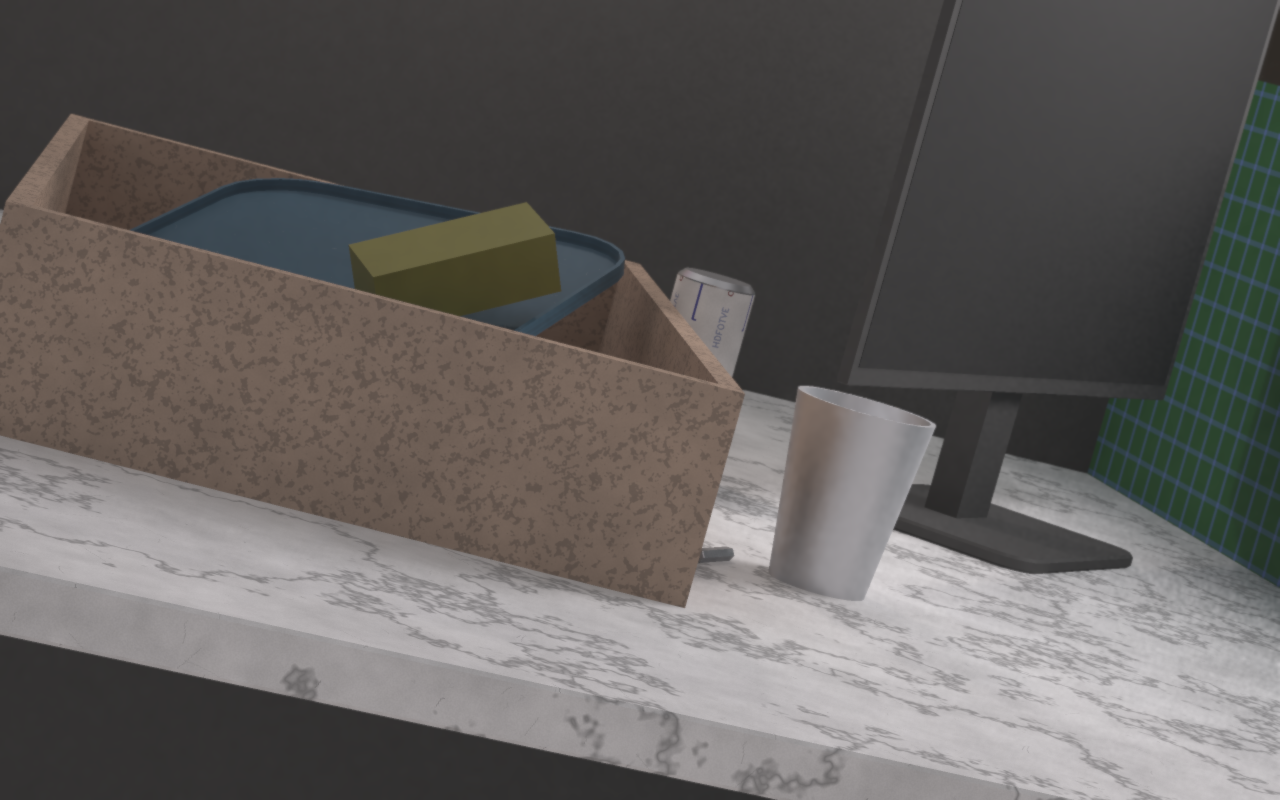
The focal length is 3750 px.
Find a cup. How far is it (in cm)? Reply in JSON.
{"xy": [843, 490], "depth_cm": 215.8}
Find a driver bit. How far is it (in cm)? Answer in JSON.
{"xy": [716, 554], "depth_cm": 218.2}
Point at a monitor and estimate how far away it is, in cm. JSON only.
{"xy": [1049, 232], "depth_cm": 255.0}
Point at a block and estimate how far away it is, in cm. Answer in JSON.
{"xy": [462, 262], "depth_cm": 219.5}
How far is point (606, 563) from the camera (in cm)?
200.0
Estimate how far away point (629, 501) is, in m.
2.00
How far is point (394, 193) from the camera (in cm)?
298.9
